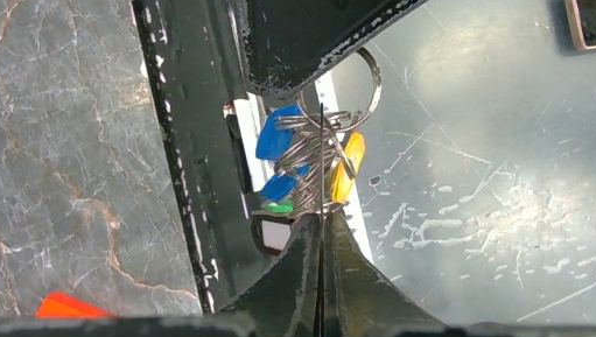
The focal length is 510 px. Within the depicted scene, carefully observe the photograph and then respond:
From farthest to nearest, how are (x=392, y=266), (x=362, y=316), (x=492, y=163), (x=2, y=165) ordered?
(x=492, y=163), (x=392, y=266), (x=2, y=165), (x=362, y=316)

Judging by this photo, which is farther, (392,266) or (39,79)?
(392,266)

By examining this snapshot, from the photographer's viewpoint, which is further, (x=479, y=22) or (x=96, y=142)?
(x=479, y=22)

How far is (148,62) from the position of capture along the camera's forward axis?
0.366 metres

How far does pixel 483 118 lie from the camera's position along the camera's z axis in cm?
42.8

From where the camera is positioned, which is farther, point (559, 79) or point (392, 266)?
point (559, 79)

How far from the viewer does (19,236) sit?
0.333 meters

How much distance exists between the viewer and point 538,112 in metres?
0.445

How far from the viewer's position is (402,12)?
0.097 metres

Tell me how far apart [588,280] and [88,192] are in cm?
42.7

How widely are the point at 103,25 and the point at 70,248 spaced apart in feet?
0.504

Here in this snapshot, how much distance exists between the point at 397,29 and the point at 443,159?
0.115m

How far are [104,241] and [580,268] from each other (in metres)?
0.401

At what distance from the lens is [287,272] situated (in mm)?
98

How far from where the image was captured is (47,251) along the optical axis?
33.6 centimetres

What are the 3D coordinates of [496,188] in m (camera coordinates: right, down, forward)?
(0.172, 0.017, 0.426)

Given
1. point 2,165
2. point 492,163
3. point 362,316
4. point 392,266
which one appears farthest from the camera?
point 492,163

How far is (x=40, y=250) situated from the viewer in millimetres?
335

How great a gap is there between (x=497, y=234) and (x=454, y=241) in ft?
0.142

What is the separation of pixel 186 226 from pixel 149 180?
4.1 cm

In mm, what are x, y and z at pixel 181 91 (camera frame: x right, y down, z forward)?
(-83, -55, 366)

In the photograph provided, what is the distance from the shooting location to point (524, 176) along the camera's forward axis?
43.5 cm

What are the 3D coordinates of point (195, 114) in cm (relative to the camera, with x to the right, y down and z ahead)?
(-7.3, -3.9, 36.7)
